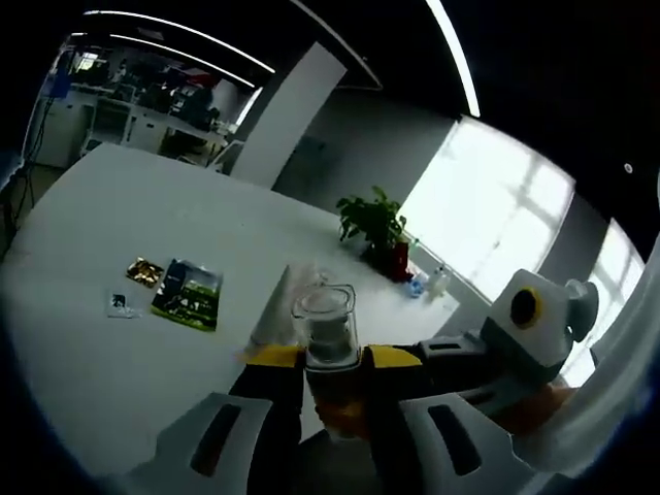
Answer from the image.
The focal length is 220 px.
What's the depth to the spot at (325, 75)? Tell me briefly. 241cm.
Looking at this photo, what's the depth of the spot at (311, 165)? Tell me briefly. Close to 341cm.
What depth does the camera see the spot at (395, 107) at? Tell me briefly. That's 266cm.
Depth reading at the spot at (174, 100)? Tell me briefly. It's 255cm away.
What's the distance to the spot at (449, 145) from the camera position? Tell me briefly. Roughly 227cm from the viewpoint.
